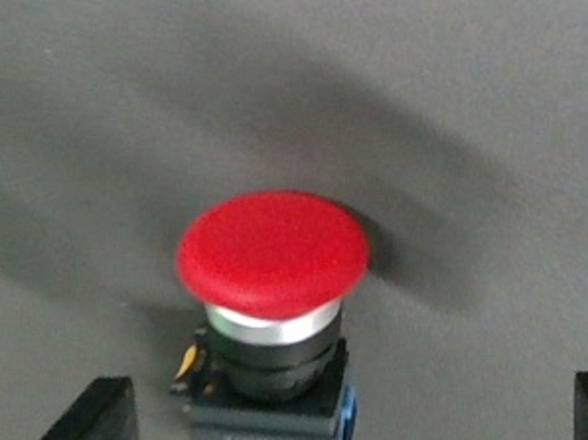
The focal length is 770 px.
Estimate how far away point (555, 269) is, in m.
0.18
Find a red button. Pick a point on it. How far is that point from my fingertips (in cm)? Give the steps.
Where the fingertips would meet: at (358, 425), depth: about 16.4 cm
Red button: at (271, 255), depth: about 15.4 cm
Forward = object depth - fingertip depth = 15.4 - 16.4 = -1.0 cm
Right of the fingertips: about -1.7 cm
Down from the fingertips: about -3.8 cm
Distance = sqrt(forward^2 + right^2 + down^2) = sqrt((-1.0)^2 + (-1.7)^2 + (-3.8)^2) = 4.3 cm
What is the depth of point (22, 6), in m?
0.16
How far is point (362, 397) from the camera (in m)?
0.20
